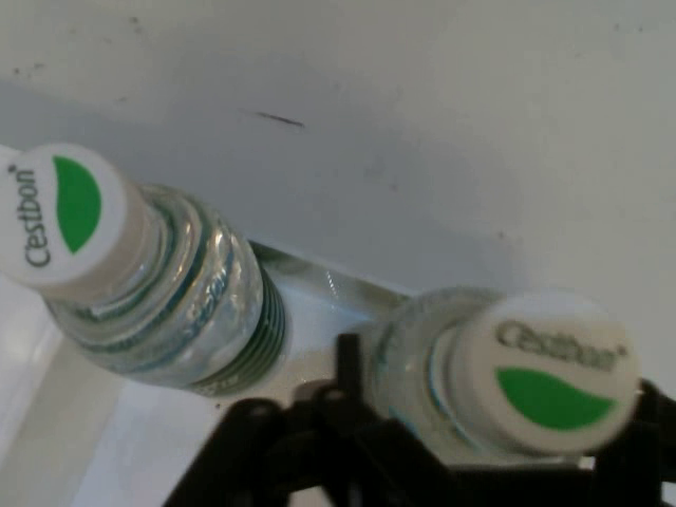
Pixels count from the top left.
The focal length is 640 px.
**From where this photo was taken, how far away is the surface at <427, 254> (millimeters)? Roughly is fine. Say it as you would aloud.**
Three hundred twenty-six millimetres

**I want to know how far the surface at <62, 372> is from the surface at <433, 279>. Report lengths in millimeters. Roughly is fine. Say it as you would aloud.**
One hundred seventy-four millimetres

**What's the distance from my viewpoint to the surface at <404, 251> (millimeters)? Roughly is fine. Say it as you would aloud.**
Three hundred twenty-seven millimetres

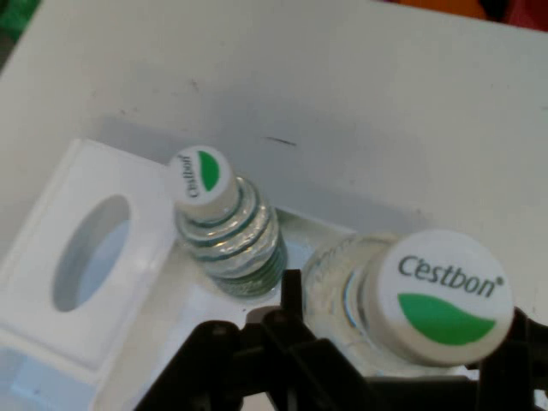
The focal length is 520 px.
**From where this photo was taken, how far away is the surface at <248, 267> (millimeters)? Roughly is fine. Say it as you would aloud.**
Three hundred eleven millimetres

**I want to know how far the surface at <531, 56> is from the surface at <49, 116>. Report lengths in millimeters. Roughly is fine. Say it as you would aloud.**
Four hundred fifty-three millimetres

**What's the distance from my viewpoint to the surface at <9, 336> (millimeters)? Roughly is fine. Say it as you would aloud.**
Three hundred forty-six millimetres

